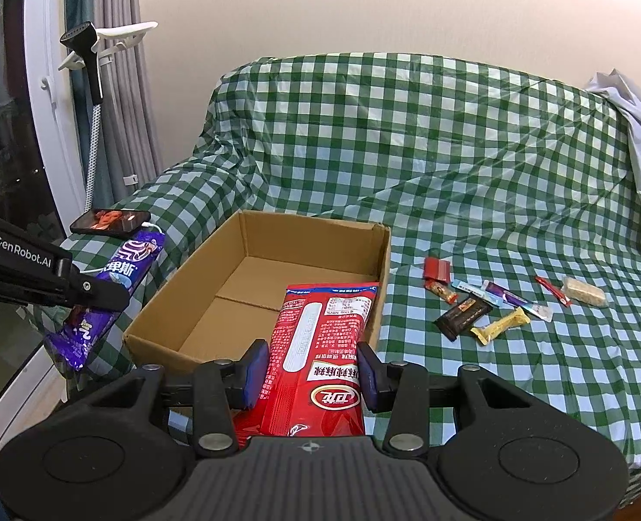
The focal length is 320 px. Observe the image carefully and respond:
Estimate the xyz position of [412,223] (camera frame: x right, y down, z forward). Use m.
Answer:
(0.209, -0.084, 0.714)

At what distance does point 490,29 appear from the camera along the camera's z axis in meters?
0.629

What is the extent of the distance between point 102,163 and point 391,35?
0.914 metres

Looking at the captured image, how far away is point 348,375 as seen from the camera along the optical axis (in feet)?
0.399

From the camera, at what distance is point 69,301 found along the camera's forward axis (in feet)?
0.453

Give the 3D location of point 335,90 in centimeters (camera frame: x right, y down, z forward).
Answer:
(4.0, -41.8, 72.2)

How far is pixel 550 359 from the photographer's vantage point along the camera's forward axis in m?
0.406

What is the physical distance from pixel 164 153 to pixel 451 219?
1022 millimetres

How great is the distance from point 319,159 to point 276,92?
8.37 inches

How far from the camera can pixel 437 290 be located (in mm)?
565

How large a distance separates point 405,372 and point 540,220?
0.786m

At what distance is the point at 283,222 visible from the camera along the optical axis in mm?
566

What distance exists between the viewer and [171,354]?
0.979ft

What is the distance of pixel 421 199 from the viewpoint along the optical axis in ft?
2.330

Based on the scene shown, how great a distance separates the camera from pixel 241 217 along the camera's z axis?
0.577 meters

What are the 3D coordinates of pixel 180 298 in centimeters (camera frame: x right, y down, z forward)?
(-19.6, 5.2, 42.5)

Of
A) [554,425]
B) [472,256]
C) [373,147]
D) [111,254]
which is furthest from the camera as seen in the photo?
[373,147]

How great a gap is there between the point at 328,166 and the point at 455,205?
0.321 metres

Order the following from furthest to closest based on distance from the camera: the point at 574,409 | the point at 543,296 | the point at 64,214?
the point at 64,214 → the point at 543,296 → the point at 574,409

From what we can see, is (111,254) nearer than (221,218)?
Yes

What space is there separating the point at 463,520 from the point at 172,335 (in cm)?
43.9

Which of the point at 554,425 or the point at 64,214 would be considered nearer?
the point at 554,425

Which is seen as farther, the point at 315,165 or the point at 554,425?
the point at 315,165
